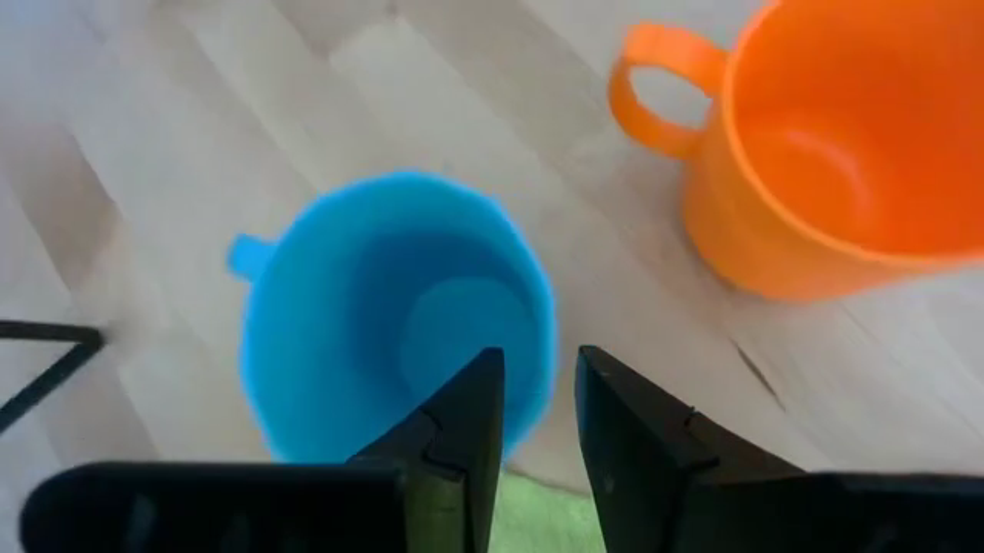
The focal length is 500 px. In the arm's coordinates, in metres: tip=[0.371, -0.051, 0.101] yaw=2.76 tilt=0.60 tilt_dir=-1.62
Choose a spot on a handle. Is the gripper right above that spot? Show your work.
Handle: at (671, 48)
Where the gripper would land: (576, 378)
Offset right in the image ~ 0.037 m
Offset up in the image ~ 0.095 m
Image right, in the arm's axes = (cos(yaw), sin(yaw)) = (cos(2.76), sin(2.76)) = (-0.928, 0.372)
Image up, in the arm's axes = (-sin(yaw), cos(yaw)) = (-0.372, -0.928)
Move = offset right * image right + offset up * image up = 0.037 * (-0.928, 0.372) + 0.095 * (-0.372, -0.928) = (-0.070, -0.074) m
Target = tip + move = (0.371, -0.051) + (-0.070, -0.074) = (0.301, -0.125) m
Length of the move = sqrt((-0.070)**2 + (-0.074)**2) = 0.102 m
Lined up (within 0.02 m)? 0.102 >= 0.02, so no
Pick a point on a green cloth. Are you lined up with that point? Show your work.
Green cloth: at (545, 519)
Where the gripper would land: (576, 378)
Offset right in the image ~ -0.016 m
Offset up in the image ~ -0.057 m
Image right, in the arm's axes = (cos(yaw), sin(yaw)) = (cos(2.76), sin(2.76)) = (-0.928, 0.372)
Image up, in the arm's axes = (-sin(yaw), cos(yaw)) = (-0.372, -0.928)
Move = offset right * image right + offset up * image up = -0.016 * (-0.928, 0.372) + (-0.057) * (-0.372, -0.928) = (0.036, 0.047) m
Target = tip + move = (0.371, -0.051) + (0.036, 0.047) = (0.407, -0.004) m
Length of the move = sqrt(0.036**2 + 0.047**2) = 0.059 m
Lined up (within 0.02 m)? 0.059 >= 0.02, so no
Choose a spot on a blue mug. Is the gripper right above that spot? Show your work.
Blue mug: at (402, 283)
Where the gripper would land: (576, 378)
Offset right in the image ~ -0.066 m
Offset up in the image ~ 0.037 m
Image right, in the arm's axes = (cos(yaw), sin(yaw)) = (cos(2.76), sin(2.76)) = (-0.928, 0.372)
Image up, in the arm's axes = (-sin(yaw), cos(yaw)) = (-0.372, -0.928)
Move = offset right * image right + offset up * image up = -0.066 * (-0.928, 0.372) + 0.037 * (-0.372, -0.928) = (0.047, -0.059) m
Target = tip + move = (0.371, -0.051) + (0.047, -0.059) = (0.418, -0.110) m
Length of the move = sqrt(0.047**2 + (-0.059)**2) = 0.075 m
Lined up (within 0.02 m)? 0.075 >= 0.02, so no
